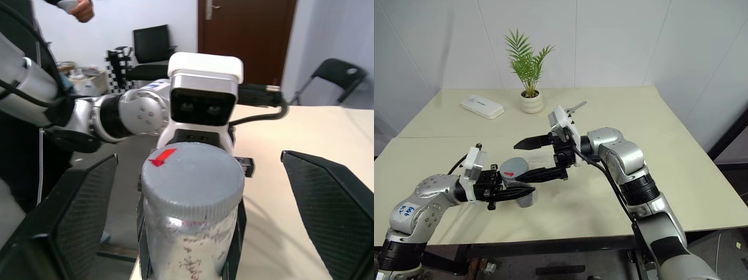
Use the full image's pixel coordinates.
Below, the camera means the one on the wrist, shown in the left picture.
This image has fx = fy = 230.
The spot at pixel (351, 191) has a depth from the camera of 6 cm.
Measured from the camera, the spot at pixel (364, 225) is 6 cm away.
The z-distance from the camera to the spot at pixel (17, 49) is 24 cm.
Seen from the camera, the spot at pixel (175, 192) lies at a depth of 8 cm.
